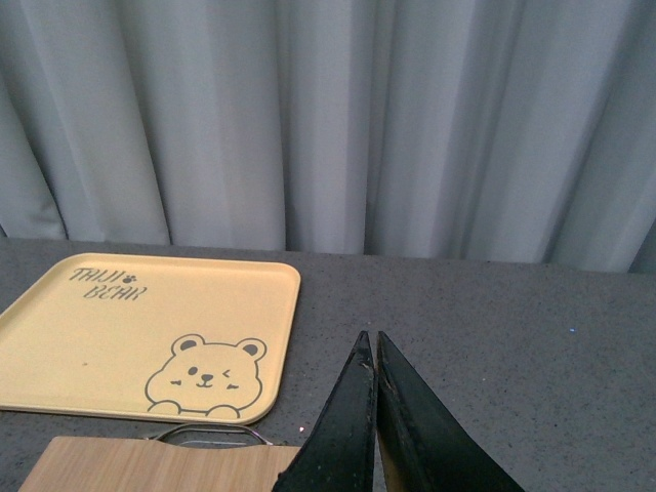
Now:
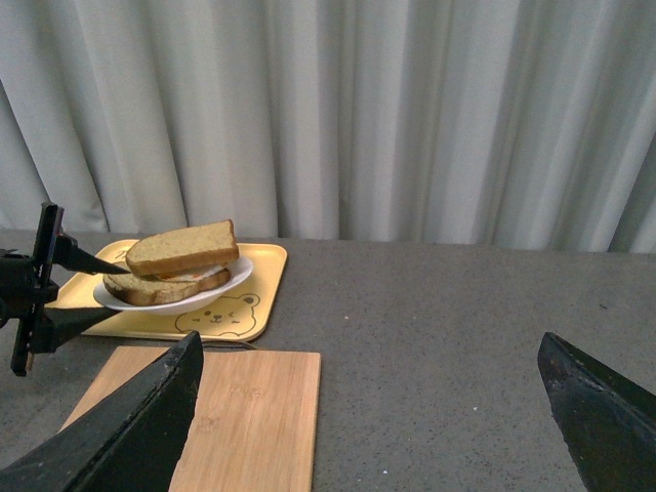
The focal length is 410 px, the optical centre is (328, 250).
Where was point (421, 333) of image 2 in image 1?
[499, 407]
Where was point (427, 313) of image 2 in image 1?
[501, 371]
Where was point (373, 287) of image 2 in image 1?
[419, 328]
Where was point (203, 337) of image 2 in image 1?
[184, 418]
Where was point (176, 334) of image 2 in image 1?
[145, 411]
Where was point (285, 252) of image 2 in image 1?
[298, 275]
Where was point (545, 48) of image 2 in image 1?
out of view
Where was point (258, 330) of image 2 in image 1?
[266, 402]
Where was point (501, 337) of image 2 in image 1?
[615, 415]
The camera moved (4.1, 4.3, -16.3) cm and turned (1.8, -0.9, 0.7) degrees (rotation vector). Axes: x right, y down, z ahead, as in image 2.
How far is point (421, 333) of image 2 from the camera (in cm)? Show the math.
Match in image 1: (499, 407)
Lens distortion: small
Without the rotation = (499, 407) rotated by (-1.8, 0.9, -0.7) degrees = (511, 421)
Shift in x = 511 - 421 = 90 px
Pixels from centre = 511 - 328 = 183 px
Depth = (focal length · move right - pixels from centre · move ahead) / shift = (410 · 4.1 - 183 · (-16.3)) / 90 = (1681 - (-2982.9)) / 90 = 4663.9 / 90 = 51.8 cm
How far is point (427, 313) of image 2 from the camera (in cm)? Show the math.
Match in image 1: (501, 371)
Lens distortion: small
Without the rotation = (501, 371) rotated by (-1.8, 0.9, -0.7) degrees = (512, 384)
Shift in x = 512 - 427 = 85 px
Pixels from centre = 512 - 328 = 184 px
Depth = (focal length · move right - pixels from centre · move ahead) / shift = (410 · 4.1 - 184 · (-16.3)) / 85 = (1681 - (-2999.2)) / 85 = 4680.2 / 85 = 55.1 cm
